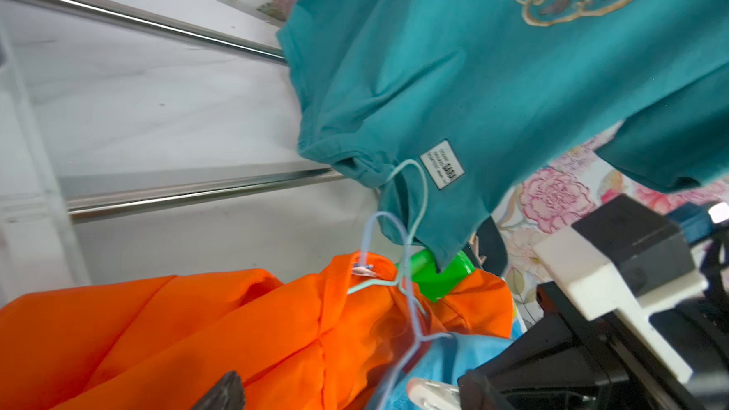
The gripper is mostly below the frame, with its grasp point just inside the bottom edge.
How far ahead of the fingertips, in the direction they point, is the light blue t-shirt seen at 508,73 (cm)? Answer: 24.5
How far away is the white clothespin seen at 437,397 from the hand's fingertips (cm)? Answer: 9.7
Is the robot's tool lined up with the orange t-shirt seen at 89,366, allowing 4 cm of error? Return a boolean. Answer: False
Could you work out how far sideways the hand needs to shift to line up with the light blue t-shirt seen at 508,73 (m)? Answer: 0.153 to the right
